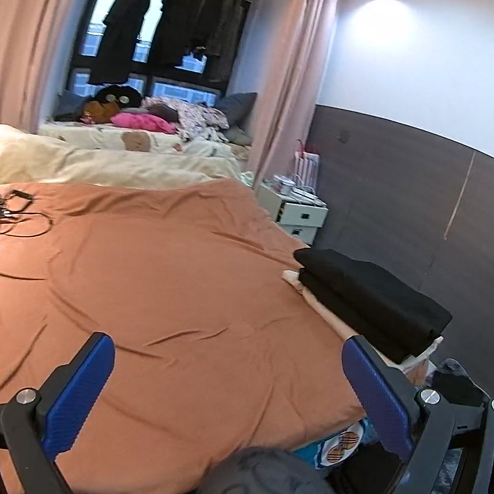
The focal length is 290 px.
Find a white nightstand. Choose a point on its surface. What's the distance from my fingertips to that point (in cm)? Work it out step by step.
Where the fingertips would meet: at (225, 331), depth ≈ 13.1 cm
White nightstand: at (298, 216), depth ≈ 174.5 cm
Forward = object depth - fingertip depth = 174.5 - 13.1 = 161.4 cm
Right of the fingertips ≈ 45.0 cm
Down from the fingertips ≈ -28.0 cm
Distance = √(forward² + right² + down²) = √(161.4² + 45.0² + (-28.0)²) = 169.9 cm
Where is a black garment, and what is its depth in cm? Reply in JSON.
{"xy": [407, 317], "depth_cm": 47.8}
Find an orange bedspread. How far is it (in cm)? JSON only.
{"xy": [226, 361], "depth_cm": 46.0}
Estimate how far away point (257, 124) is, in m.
2.053
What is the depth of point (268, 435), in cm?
34.1
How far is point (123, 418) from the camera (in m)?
0.317
